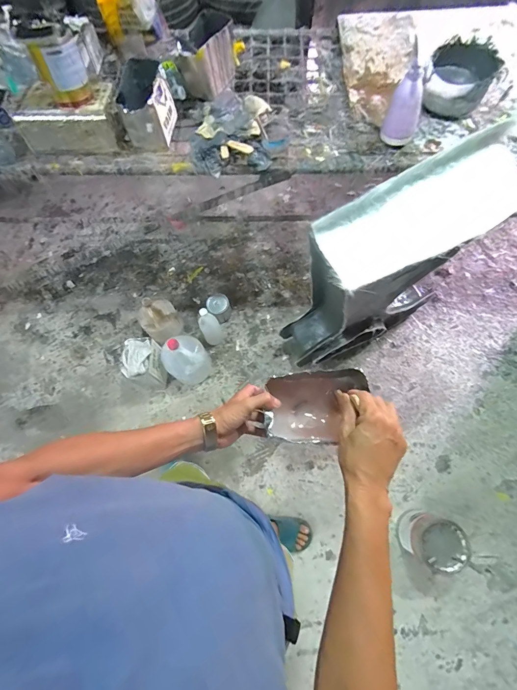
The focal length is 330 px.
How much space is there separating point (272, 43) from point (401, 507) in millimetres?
1678

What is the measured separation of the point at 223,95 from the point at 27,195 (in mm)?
1384

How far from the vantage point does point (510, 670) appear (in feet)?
3.516

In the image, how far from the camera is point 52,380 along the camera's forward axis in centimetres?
148.0

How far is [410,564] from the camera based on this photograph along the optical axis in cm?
122.0

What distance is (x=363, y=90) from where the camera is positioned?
98.7 cm

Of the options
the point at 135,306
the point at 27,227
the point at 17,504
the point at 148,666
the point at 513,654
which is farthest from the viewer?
the point at 27,227

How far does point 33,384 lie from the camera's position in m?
1.478

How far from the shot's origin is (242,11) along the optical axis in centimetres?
172.2

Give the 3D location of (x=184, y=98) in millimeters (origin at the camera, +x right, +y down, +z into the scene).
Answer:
(-221, -738, 993)

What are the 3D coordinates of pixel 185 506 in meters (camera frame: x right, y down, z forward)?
(-0.085, 0.186, 0.382)

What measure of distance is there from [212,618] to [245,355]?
49.26 inches

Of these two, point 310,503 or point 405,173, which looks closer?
point 405,173

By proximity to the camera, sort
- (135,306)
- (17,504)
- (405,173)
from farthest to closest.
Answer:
1. (135,306)
2. (405,173)
3. (17,504)

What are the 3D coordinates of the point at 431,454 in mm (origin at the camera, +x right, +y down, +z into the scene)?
(679, 431, 1303)

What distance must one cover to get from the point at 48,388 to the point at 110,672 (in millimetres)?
1540

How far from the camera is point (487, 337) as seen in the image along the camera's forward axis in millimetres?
1431

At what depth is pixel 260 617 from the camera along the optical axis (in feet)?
1.004

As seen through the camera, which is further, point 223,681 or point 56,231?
point 56,231

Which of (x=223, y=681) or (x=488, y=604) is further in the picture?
(x=488, y=604)

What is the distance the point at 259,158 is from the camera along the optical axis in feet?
2.929

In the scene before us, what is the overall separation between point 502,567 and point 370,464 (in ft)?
4.037

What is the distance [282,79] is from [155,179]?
96.7 cm
